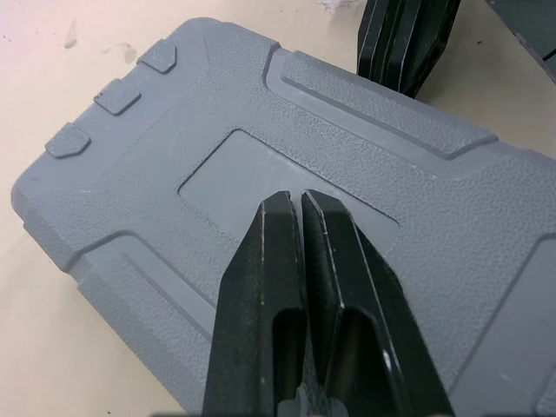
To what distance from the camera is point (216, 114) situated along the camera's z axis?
0.122 meters

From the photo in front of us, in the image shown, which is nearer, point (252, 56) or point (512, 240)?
point (512, 240)

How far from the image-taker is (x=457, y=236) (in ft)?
0.295

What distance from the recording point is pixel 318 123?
4.43 inches

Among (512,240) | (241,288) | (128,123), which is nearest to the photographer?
(241,288)

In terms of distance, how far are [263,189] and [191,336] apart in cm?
4.7

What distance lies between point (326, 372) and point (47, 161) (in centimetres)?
12.0

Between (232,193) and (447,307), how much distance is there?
0.226 ft

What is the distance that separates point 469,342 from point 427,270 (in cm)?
1.9

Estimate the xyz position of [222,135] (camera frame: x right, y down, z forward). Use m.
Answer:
(-0.020, -0.025, 0.119)

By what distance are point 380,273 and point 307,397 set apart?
1.31 inches

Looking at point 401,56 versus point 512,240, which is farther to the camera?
point 401,56

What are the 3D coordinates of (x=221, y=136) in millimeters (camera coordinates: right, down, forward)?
(-20, -25, 119)

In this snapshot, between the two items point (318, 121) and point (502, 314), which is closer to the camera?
point (502, 314)

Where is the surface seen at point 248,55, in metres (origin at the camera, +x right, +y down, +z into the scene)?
(-0.011, -0.057, 0.127)

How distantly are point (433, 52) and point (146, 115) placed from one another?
0.116 metres

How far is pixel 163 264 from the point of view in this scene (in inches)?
3.97

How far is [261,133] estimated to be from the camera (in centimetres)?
11.6

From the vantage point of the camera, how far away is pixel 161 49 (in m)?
0.138

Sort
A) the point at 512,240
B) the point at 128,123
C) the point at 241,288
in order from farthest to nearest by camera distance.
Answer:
1. the point at 128,123
2. the point at 512,240
3. the point at 241,288

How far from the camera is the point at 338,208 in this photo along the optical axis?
7.9 cm

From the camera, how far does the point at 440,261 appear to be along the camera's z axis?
0.088 m

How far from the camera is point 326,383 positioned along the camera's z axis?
6.4cm
